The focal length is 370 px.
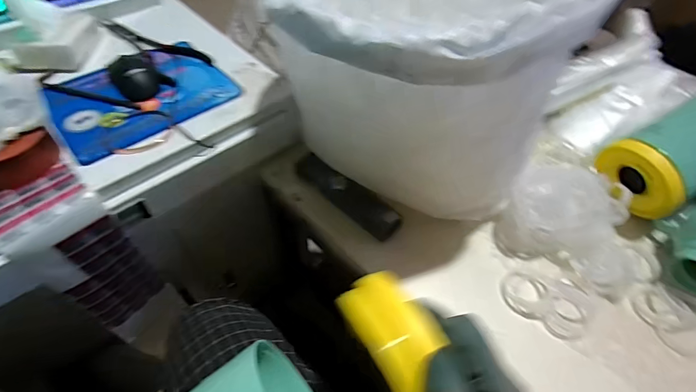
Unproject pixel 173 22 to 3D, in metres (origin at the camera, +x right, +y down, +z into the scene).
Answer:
(-0.372, -0.369, 0.791)

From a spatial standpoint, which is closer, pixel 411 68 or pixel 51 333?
pixel 411 68

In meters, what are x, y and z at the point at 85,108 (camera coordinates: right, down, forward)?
(-0.389, -0.130, 0.550)

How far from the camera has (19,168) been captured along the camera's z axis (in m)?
0.489

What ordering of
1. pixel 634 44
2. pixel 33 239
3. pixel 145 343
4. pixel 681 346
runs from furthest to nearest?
pixel 634 44 > pixel 145 343 > pixel 681 346 > pixel 33 239

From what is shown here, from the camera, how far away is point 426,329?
26.2 cm

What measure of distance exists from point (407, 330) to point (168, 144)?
1.369ft

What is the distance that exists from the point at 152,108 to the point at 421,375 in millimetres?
526

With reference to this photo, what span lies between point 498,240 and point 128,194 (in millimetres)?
545

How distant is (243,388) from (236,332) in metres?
0.203

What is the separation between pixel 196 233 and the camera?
64.7cm

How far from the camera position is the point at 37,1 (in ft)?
2.078

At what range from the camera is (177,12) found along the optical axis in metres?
0.792

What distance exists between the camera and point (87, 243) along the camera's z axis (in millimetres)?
479

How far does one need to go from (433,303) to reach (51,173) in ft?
1.895

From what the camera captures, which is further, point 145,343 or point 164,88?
point 145,343

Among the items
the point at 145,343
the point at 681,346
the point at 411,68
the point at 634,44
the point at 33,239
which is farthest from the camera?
the point at 634,44

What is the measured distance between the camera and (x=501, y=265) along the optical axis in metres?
0.560

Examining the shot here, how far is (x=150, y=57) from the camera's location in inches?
24.97

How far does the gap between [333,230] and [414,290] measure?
7.33 inches

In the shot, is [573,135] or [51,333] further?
[51,333]

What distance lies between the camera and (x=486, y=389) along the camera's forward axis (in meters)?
0.261

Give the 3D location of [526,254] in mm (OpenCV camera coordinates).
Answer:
(278, 91, 577)
